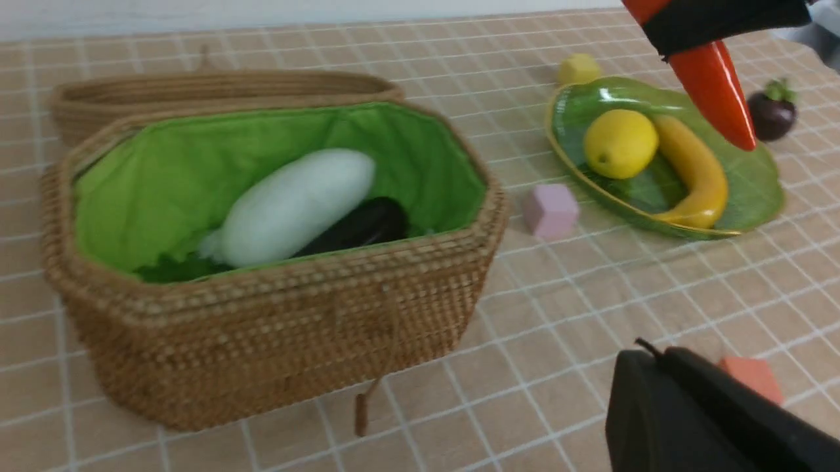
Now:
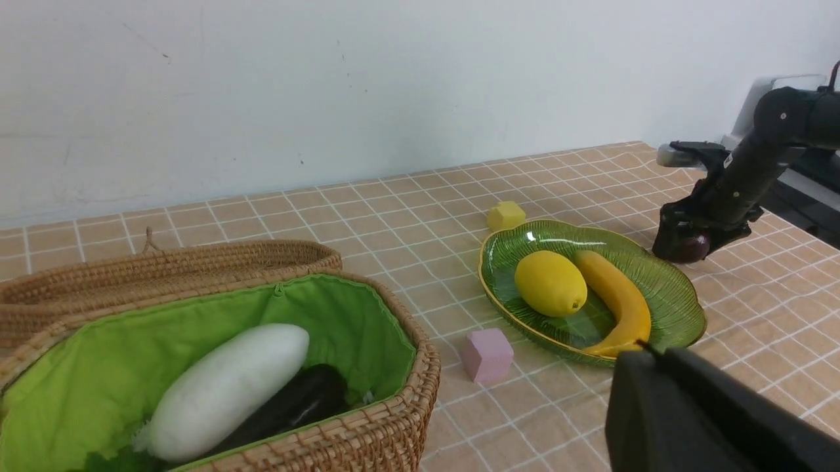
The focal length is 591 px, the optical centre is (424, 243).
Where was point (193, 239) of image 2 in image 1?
[250, 65]
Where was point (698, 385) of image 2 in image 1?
on the gripper
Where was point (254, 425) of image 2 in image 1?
[321, 246]
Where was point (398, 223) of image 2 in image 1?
[462, 69]
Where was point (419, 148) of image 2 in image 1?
out of view
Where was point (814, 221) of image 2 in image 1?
out of view
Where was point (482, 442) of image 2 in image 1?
[538, 292]
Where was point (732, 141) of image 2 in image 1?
[831, 17]
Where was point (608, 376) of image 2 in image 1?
[673, 246]
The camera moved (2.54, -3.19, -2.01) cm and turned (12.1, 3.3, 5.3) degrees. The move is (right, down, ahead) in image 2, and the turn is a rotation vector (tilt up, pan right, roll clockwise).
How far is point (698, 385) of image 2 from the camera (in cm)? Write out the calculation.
In image 1: it moves with the camera, so can't triangulate
Estimated depth ~ 10.0 cm
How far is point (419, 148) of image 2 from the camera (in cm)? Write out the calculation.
In image 1: out of view, so can't triangulate
Estimated depth ~ 91.9 cm
